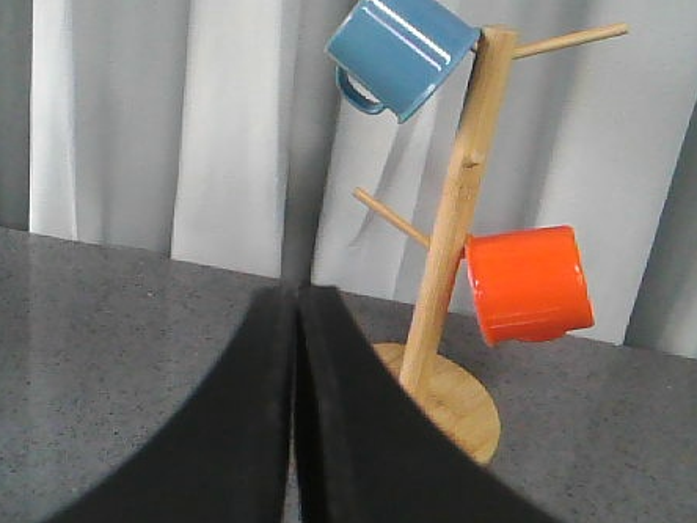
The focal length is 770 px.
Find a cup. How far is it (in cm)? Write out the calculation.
Position in the image: (397, 44)
Edge pixels: (349, 16), (438, 85)
Size in pixels = √((438 - 349)² + (85 - 16)²) = 113 px
Actual size ≈ 6.5 cm
Distance from the camera = focal length × actual size / size in pixels = 770 × 6.5 / 113 = 44.3 cm
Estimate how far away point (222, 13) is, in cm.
61.7
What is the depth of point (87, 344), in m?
0.594
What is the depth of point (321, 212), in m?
0.704
